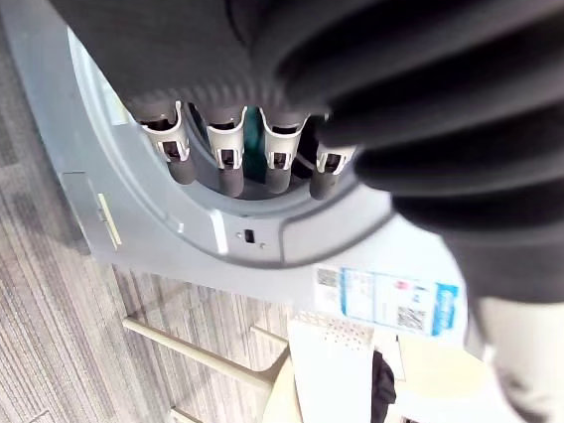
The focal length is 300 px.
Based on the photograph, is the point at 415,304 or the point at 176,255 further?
the point at 176,255

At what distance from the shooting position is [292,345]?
20.37 inches

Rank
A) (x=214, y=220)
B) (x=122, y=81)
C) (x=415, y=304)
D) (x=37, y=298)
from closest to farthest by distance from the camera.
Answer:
(x=122, y=81)
(x=415, y=304)
(x=214, y=220)
(x=37, y=298)

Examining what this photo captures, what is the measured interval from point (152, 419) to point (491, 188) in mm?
1087

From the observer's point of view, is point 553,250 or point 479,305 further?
point 479,305

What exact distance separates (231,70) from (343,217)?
244 mm

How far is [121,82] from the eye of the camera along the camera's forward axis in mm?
95

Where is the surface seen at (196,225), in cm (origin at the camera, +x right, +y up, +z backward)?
(-12.8, -2.2, -44.6)

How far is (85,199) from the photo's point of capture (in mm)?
587

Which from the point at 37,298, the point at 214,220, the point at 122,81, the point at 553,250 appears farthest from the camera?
the point at 37,298

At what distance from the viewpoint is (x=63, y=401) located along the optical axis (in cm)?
67.7

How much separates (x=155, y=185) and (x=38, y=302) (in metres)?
0.41

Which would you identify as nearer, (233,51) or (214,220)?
(233,51)

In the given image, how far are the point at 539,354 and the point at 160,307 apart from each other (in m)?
0.89

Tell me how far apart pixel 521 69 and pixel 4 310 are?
80.2cm

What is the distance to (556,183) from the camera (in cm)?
5.6

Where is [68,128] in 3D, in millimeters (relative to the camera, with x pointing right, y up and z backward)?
(-360, 138, -516)

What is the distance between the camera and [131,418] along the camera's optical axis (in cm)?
80.5

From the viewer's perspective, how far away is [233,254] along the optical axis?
43.0cm

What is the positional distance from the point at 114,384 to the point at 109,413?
7.9cm

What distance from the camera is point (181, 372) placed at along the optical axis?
911mm

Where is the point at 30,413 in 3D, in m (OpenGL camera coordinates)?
(-0.541, -0.434, -0.625)

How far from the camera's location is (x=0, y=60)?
506mm
